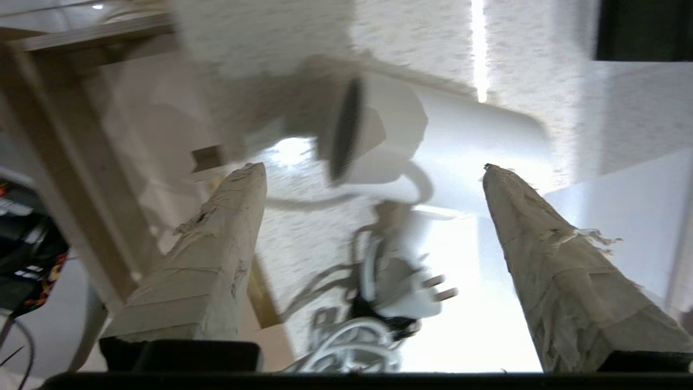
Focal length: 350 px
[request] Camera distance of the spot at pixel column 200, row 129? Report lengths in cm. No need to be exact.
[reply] Roughly 74 centimeters from the viewpoint.
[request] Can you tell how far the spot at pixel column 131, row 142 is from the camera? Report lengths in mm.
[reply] The spot at pixel column 131, row 142 sits about 720 millimeters away.
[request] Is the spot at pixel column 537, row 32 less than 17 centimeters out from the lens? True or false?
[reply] false
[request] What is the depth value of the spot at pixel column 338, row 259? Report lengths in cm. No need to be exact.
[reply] That's 27 centimeters.
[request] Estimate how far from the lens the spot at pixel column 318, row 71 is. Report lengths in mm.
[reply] Roughly 212 millimeters.
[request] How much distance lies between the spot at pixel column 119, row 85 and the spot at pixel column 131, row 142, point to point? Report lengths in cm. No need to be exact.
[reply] About 11 centimeters apart.
